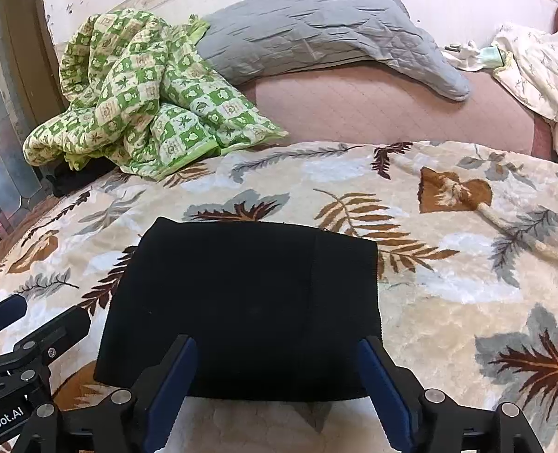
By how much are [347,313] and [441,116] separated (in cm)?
49.6

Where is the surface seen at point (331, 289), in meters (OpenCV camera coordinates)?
(0.038, 0.045, 0.198)

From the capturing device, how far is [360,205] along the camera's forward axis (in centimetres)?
35.2

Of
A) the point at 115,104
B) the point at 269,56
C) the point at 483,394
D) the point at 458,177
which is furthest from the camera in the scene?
the point at 269,56

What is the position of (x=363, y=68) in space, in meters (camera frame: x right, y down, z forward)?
(0.168, -0.327, 0.500)

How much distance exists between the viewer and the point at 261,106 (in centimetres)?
58.8

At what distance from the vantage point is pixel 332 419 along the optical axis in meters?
0.156

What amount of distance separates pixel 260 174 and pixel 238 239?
0.229 meters

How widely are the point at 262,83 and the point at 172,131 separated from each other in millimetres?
228

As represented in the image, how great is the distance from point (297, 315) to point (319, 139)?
1.529 feet

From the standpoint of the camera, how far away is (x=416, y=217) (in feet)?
1.054

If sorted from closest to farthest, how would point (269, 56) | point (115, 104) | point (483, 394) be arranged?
point (483, 394), point (115, 104), point (269, 56)

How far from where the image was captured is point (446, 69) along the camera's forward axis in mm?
402

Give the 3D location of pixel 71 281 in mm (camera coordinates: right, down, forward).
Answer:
(-284, 64, 310)

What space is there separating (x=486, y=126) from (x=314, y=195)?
1.373 feet

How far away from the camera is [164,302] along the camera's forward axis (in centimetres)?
20.5

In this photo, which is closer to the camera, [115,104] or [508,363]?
[508,363]

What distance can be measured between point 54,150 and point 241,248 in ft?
2.212

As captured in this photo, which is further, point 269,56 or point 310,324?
point 269,56

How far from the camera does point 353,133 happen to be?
0.553 metres

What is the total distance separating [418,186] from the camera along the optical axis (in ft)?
1.220

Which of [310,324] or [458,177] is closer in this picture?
[310,324]

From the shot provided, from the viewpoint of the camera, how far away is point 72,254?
344mm
